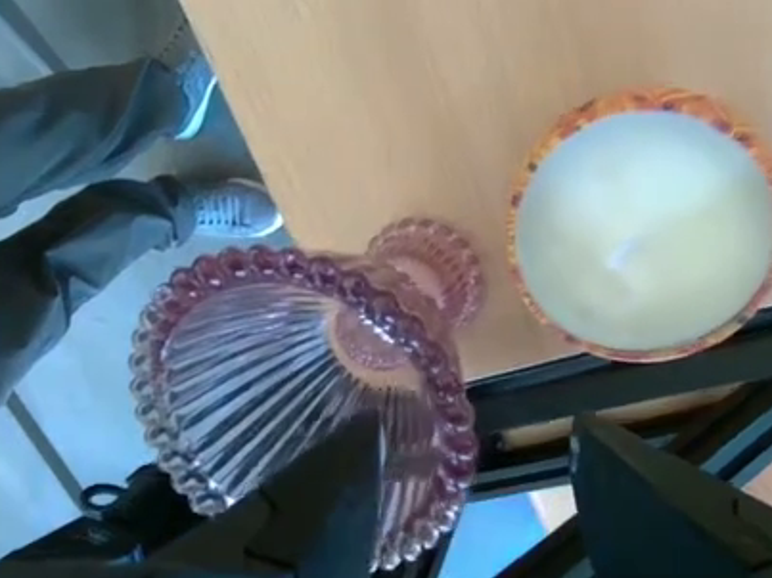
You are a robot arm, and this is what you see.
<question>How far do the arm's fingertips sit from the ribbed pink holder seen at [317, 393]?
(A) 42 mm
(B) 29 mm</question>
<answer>(A)</answer>
